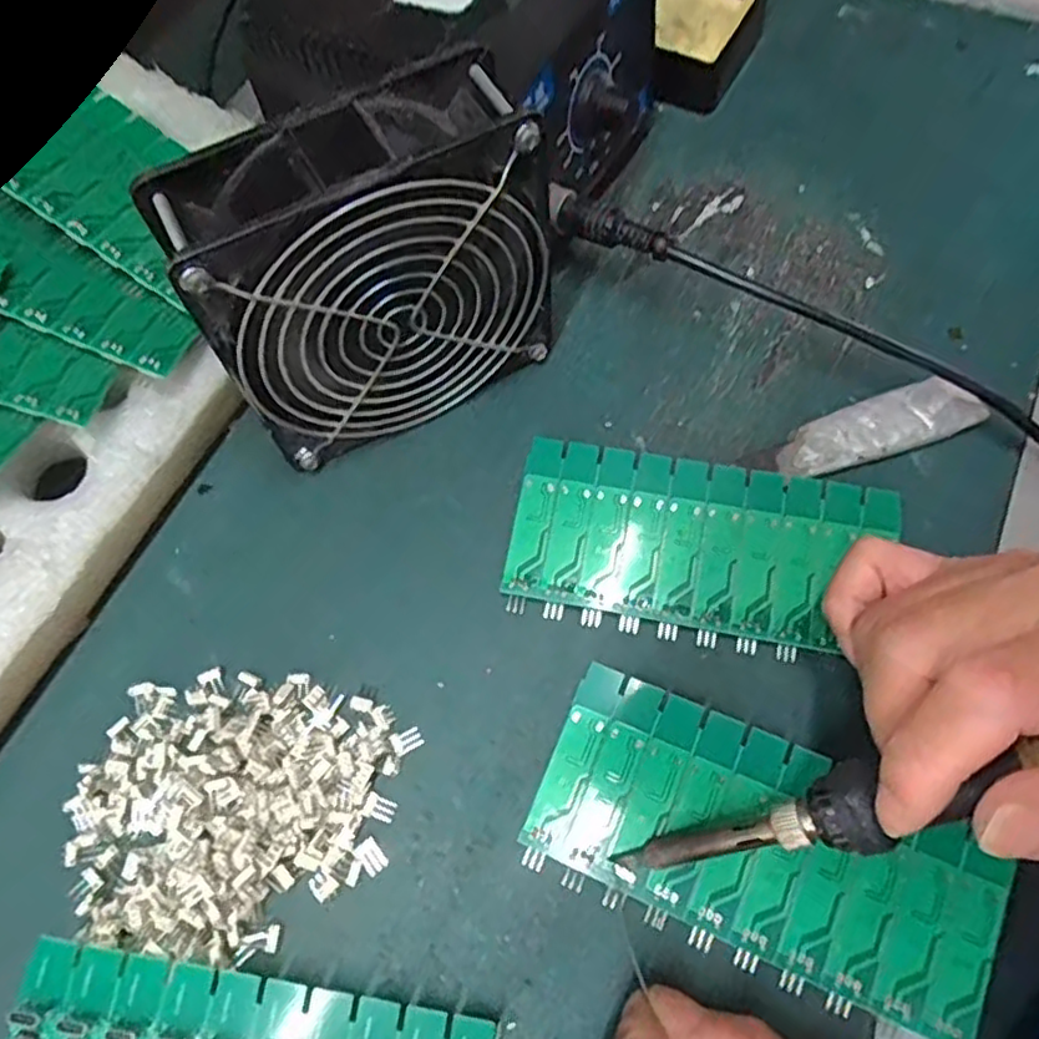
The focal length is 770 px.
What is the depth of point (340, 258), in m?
0.259
